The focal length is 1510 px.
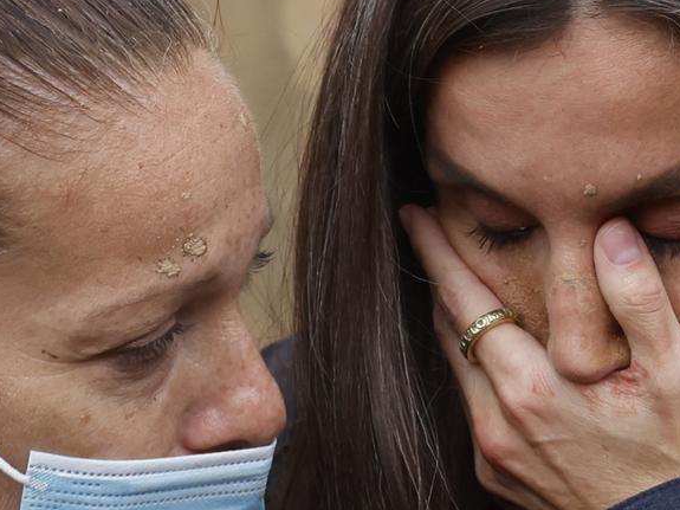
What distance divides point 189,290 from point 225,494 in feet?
1.01

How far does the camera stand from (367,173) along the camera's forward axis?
230 centimetres

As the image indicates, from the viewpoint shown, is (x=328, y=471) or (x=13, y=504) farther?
(x=328, y=471)

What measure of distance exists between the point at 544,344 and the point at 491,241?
179mm

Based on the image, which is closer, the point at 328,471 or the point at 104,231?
the point at 104,231

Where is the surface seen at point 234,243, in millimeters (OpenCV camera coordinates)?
(-147, -17, 2117)

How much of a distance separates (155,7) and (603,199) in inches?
27.0

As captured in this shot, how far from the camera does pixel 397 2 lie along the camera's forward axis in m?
2.24

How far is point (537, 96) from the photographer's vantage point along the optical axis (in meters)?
2.11

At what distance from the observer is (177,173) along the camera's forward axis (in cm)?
204

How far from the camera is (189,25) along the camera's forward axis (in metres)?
2.18

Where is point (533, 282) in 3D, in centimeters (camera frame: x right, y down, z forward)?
(29, 4, 229)

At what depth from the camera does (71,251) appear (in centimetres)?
197

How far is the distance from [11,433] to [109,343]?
179 mm

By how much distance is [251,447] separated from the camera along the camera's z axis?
2.19m

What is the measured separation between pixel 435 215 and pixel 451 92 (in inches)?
10.5

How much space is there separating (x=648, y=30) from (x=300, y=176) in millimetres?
649

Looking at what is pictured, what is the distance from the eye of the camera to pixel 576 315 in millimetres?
2195

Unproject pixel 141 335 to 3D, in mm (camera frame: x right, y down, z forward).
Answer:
(-266, 108, 2037)

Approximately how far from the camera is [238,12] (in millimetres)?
4909

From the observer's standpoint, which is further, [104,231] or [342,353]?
[342,353]
